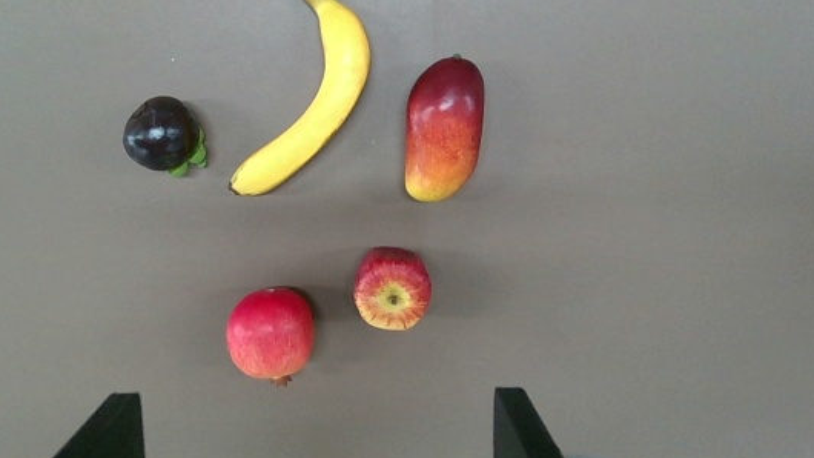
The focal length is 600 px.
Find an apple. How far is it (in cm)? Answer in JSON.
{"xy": [393, 288], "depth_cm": 49.3}
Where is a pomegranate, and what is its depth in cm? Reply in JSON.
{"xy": [271, 325], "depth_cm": 50.2}
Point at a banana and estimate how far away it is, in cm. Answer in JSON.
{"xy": [271, 165], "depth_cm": 49.9}
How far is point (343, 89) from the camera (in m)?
0.49
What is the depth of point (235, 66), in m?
0.52
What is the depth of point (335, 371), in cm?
57.4
